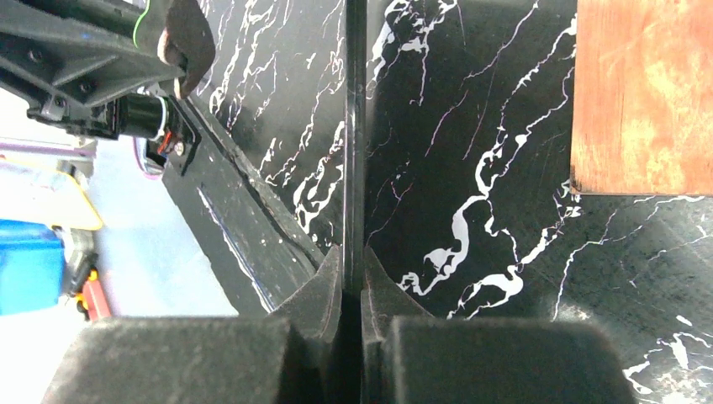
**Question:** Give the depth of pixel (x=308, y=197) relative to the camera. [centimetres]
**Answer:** 35.1 cm.

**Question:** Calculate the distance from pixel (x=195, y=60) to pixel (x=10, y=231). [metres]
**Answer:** 0.748 m.

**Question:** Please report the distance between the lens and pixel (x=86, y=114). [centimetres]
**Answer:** 43.2 cm.

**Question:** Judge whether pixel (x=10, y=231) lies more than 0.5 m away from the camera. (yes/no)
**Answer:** Yes.

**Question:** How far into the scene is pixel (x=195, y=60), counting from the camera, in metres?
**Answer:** 0.219 m.

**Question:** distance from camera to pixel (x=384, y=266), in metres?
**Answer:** 0.293 m.

